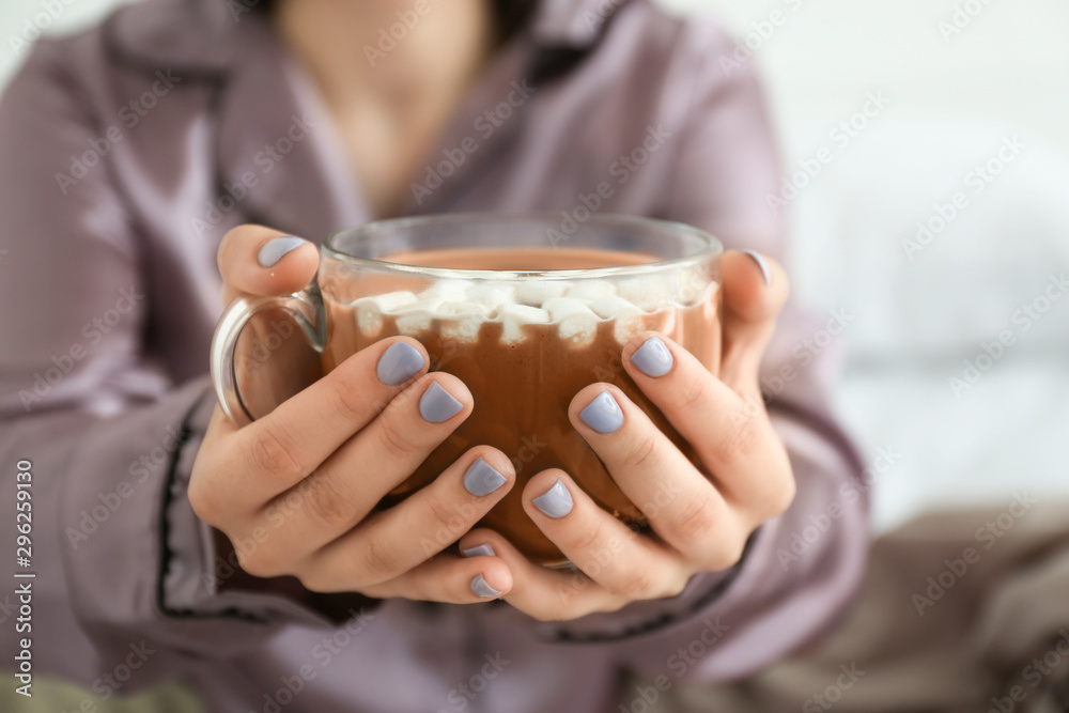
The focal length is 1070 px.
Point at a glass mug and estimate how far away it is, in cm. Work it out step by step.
Position in the image: (494, 334)
Edge pixels: (216, 338), (716, 329)
Apparent size = sqrt((716 - 216)^2 + (338 - 329)^2) = 500 px
Actual size ≈ 12.8 cm
Depth = focal length * actual size / apparent size = 1070 * 12.8 / 500 = 27.4 cm
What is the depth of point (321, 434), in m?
0.274
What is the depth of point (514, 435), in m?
0.272
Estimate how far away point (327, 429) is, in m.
0.274
